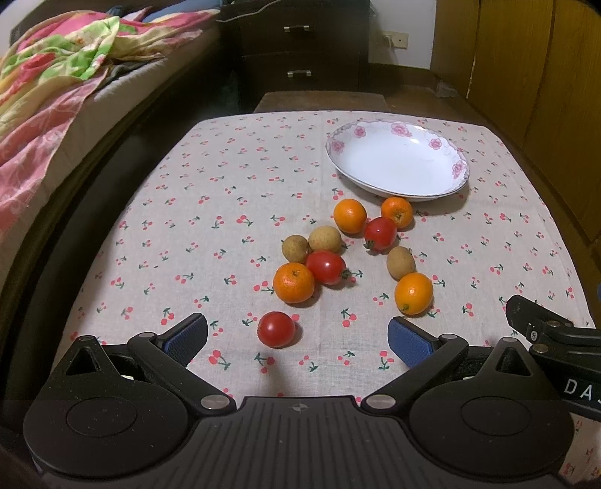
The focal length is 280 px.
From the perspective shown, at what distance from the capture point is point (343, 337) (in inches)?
8.57

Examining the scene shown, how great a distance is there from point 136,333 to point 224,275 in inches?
4.03

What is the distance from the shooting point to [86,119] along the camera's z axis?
26.3cm

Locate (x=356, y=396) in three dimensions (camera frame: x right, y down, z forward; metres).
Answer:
(0.042, 0.105, 0.187)

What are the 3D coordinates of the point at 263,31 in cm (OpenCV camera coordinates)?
(-13.8, -83.7, 80.4)

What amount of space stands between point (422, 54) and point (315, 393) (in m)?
1.665

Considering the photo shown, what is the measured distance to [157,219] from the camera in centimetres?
31.1

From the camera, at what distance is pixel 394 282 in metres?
0.246

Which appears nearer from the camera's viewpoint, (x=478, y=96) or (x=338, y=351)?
(x=338, y=351)

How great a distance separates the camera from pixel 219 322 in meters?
0.230

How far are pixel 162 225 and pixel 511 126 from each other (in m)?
1.073

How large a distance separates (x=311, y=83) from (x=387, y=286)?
103.6 centimetres

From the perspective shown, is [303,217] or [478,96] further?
[478,96]

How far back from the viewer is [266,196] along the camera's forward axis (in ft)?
1.061

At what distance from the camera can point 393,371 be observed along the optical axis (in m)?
0.196

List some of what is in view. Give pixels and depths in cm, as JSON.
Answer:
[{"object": "lone tomato", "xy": [276, 329], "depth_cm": 20.3}]

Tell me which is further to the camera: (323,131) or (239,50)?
(239,50)

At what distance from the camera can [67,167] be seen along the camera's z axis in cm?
24.8
